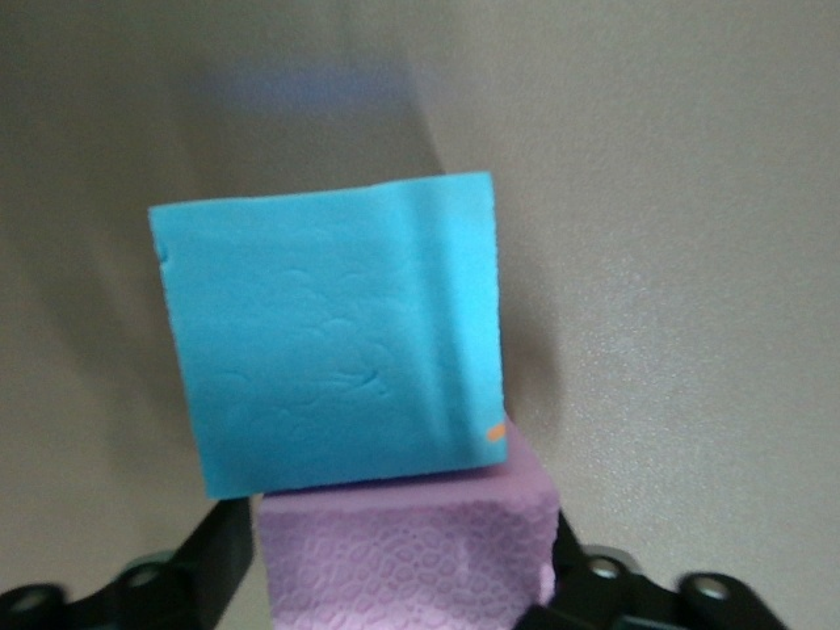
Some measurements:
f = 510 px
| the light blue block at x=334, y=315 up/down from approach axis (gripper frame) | Up 7 cm |
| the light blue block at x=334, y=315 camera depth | 10 cm |
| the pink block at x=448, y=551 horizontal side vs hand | Right |
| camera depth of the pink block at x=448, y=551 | 10 cm |
